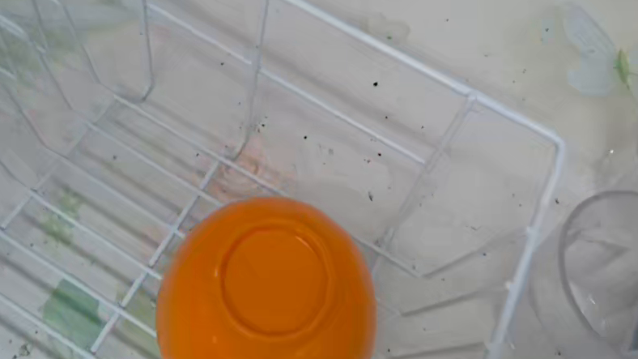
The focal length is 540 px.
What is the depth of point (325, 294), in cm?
24.8
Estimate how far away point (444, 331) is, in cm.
32.7
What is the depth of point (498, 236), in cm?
35.5
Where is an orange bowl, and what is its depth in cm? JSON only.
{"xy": [266, 313], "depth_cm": 24.3}
